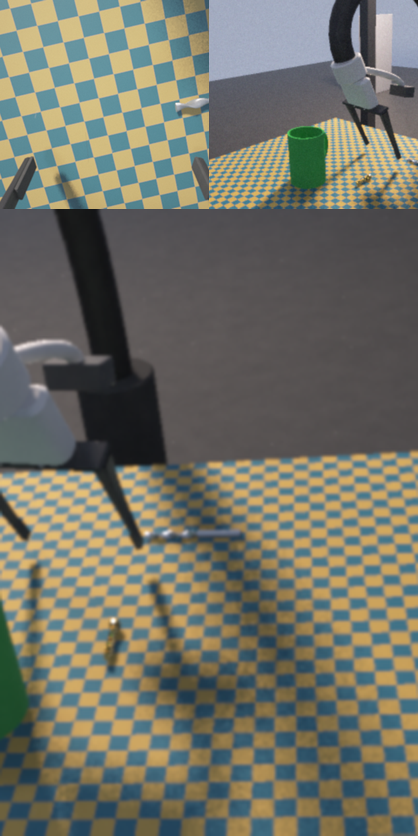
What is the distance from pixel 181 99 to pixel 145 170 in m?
0.06

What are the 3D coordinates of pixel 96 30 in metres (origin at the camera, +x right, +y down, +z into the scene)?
(-0.005, -0.048, 0.124)

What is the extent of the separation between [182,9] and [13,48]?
11.3 cm

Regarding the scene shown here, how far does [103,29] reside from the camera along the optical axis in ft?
0.41

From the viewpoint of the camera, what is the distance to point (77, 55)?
126 millimetres

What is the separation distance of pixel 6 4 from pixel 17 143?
0.09 m

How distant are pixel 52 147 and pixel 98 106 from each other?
45 millimetres

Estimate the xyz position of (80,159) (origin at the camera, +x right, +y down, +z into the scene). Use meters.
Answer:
(-0.017, 0.040, 0.137)

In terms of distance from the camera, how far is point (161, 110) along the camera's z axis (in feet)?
0.43

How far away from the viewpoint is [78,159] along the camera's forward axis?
0.14m

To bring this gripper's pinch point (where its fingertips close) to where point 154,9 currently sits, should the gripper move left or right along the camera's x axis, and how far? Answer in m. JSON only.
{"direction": "right", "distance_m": 0.026}

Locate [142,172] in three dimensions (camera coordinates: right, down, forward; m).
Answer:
(0.028, 0.051, 0.138)

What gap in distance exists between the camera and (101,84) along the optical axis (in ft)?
0.42

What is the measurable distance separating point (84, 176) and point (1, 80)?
0.09 metres

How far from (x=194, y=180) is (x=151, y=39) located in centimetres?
10.8

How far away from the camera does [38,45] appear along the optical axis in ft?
0.41

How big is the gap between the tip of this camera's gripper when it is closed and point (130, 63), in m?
0.07

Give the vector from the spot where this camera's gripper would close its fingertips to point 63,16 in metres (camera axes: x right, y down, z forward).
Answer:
(-0.032, -0.093, 0.003)

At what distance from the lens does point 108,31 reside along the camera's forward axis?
0.405ft

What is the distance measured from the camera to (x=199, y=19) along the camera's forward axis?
121 millimetres

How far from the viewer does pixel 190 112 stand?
13.0 centimetres
